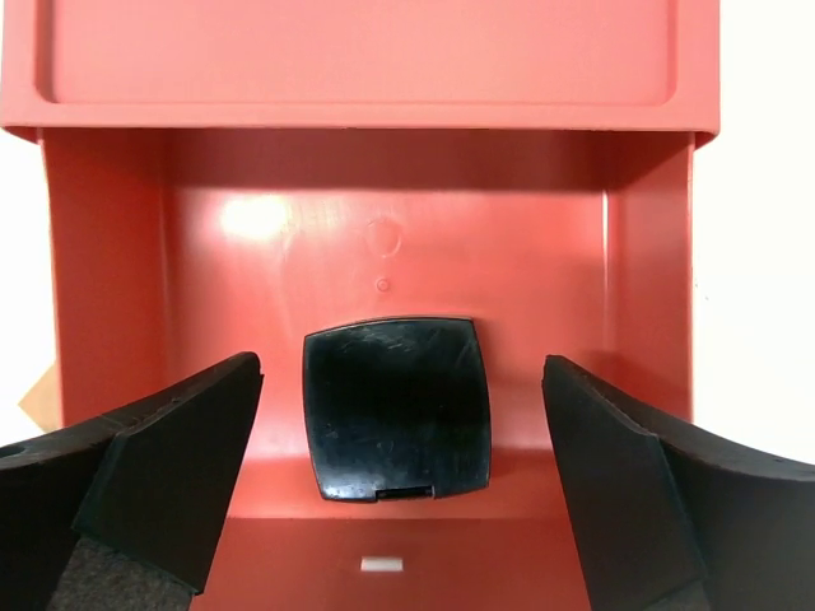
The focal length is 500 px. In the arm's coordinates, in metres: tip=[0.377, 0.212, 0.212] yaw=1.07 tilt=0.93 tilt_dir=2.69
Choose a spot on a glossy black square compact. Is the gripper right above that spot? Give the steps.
Glossy black square compact: at (397, 407)
Going straight down, the gripper lands at: (408, 359)
Error right in the image ~ -0.004 m
Error up in the image ~ -0.017 m
Image right, in the arm's axes = (cos(yaw), sin(yaw)) = (cos(1.07), sin(1.07)) = (0.480, 0.877)
Image up, in the arm's axes = (-sin(yaw), cos(yaw)) = (-0.877, 0.480)
Move = error right * image right + error up * image up = -0.004 * (0.480, 0.877) + (-0.017) * (-0.877, 0.480) = (0.013, -0.012) m
Target = tip + move = (0.377, 0.212) + (0.013, -0.012) = (0.390, 0.200) m
Length of the move = sqrt(0.013**2 + (-0.012)**2) = 0.018 m
Lined up (within 0.02 m)? 0.018 < 0.02, so yes
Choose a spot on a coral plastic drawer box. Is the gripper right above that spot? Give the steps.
Coral plastic drawer box: at (383, 77)
Going straight down, the gripper lands at: (408, 359)
Error right in the image ~ -0.001 m
Error up in the image ~ 0.075 m
Image right, in the arm's axes = (cos(yaw), sin(yaw)) = (cos(1.07), sin(1.07)) = (0.480, 0.877)
Image up, in the arm's axes = (-sin(yaw), cos(yaw)) = (-0.877, 0.480)
Move = error right * image right + error up * image up = -0.001 * (0.480, 0.877) + 0.075 * (-0.877, 0.480) = (-0.066, 0.035) m
Target = tip + move = (0.377, 0.212) + (-0.066, 0.035) = (0.311, 0.247) m
Length of the move = sqrt((-0.066)**2 + 0.035**2) = 0.075 m
Lined up (within 0.02 m)? 0.075 >= 0.02, so no
